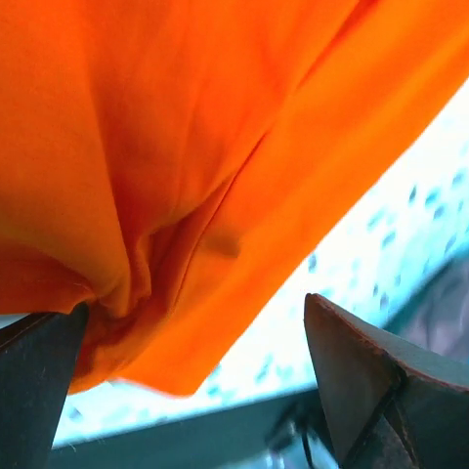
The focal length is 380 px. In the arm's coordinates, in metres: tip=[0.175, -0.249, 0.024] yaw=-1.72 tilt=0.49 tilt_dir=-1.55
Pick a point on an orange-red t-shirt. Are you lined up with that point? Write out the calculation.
Orange-red t-shirt: at (138, 147)
Where the gripper would land: (184, 288)
Error right in the picture ~ -0.008 m
Error up in the picture ~ 0.059 m
Picture right, in the arm's axes = (cos(yaw), sin(yaw)) = (cos(-1.72), sin(-1.72)) = (-0.149, -0.989)
Picture up, in the arm's axes = (-sin(yaw), cos(yaw)) = (0.989, -0.149)
Move = error right * picture right + error up * picture up = -0.008 * (-0.149, -0.989) + 0.059 * (0.989, -0.149) = (0.060, -0.001) m
Goal = tip + move = (0.175, -0.249) + (0.060, -0.001) = (0.235, -0.250) m
Distance to move = sqrt(0.060**2 + (-0.001)**2) = 0.060 m
Lined up (within 0.02 m)? 0.060 >= 0.02, so no
